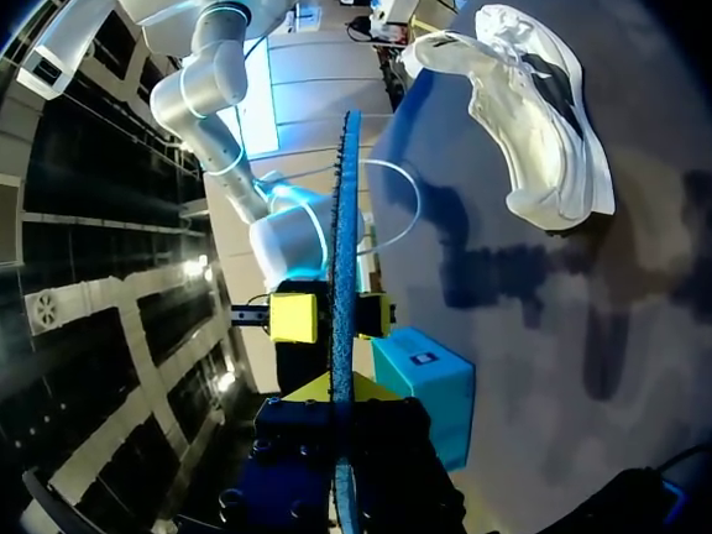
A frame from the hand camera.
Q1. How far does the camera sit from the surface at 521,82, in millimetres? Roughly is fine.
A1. 141

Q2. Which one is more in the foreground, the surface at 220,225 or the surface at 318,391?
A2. surface at 318,391

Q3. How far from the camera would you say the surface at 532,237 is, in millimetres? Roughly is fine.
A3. 291

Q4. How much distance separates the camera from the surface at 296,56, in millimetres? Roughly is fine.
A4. 1937

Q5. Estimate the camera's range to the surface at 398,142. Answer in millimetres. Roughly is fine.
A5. 682

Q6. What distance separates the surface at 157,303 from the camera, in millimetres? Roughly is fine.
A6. 4275

